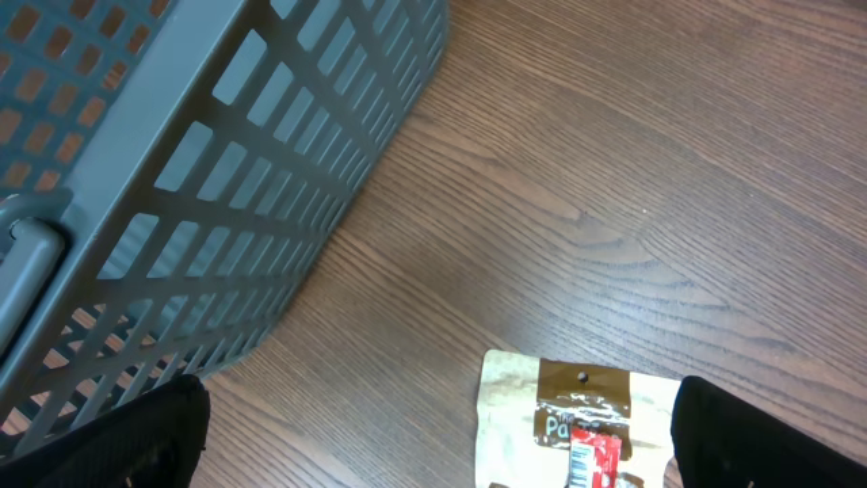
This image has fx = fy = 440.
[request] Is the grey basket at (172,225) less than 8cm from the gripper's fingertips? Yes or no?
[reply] No
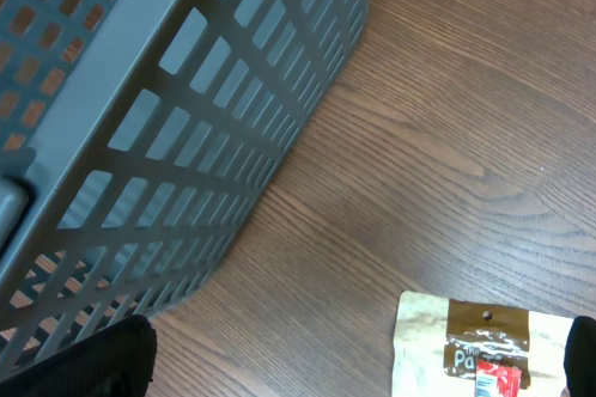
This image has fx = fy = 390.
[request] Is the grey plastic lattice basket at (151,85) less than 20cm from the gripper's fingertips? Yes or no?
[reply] Yes
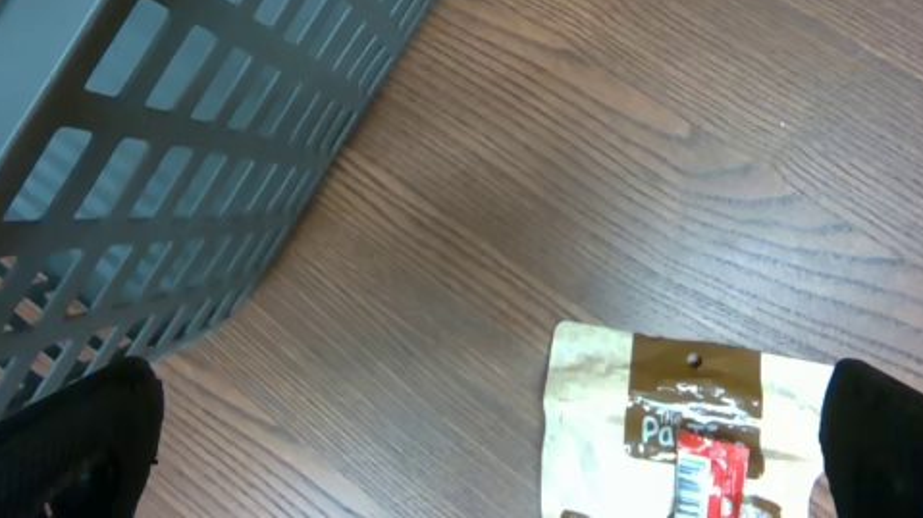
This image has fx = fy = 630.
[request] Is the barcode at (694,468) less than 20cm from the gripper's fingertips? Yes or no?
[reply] No
